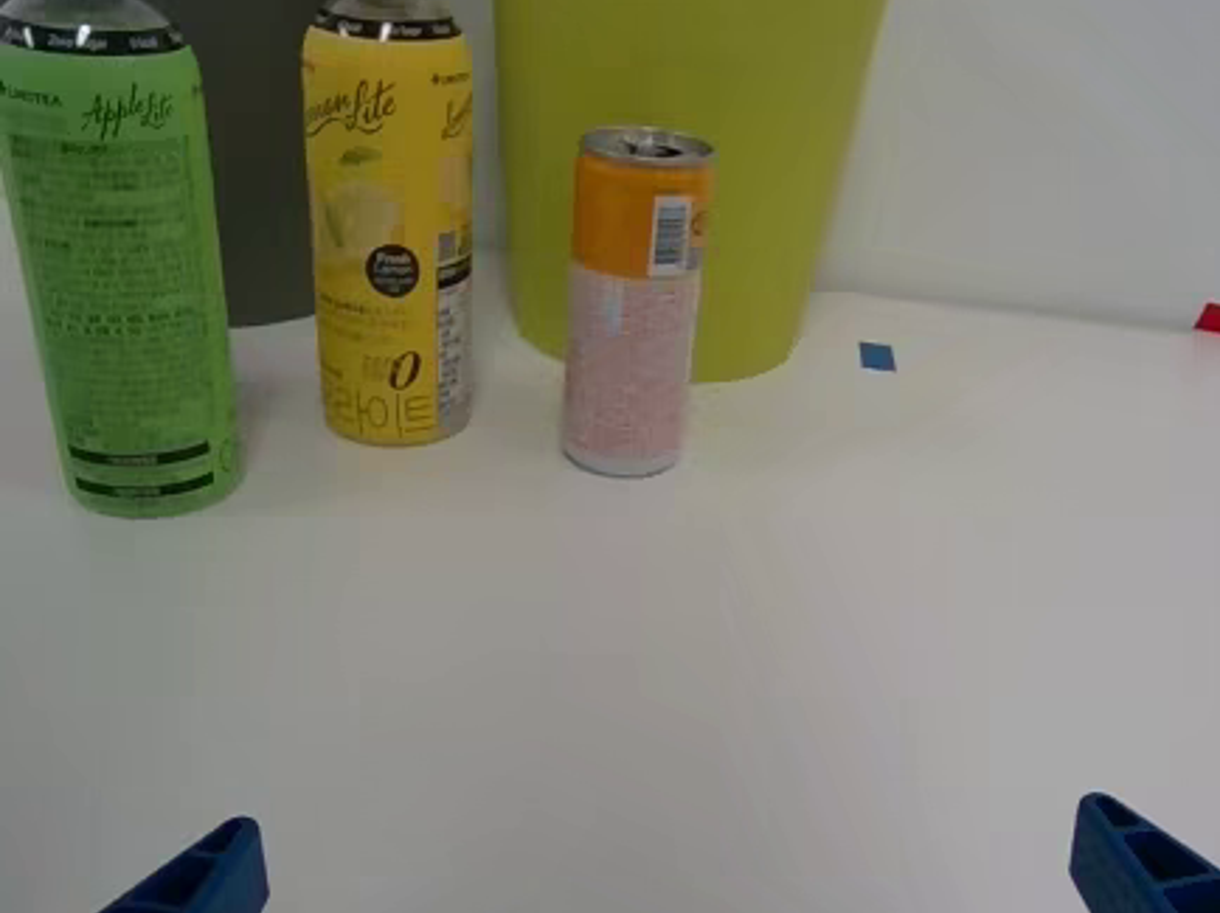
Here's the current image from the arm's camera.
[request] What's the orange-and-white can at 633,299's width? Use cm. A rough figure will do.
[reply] approx. 5 centimetres
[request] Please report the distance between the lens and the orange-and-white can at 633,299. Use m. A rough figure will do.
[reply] approx. 0.42 metres
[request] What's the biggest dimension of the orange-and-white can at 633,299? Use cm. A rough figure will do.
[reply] approx. 14 centimetres
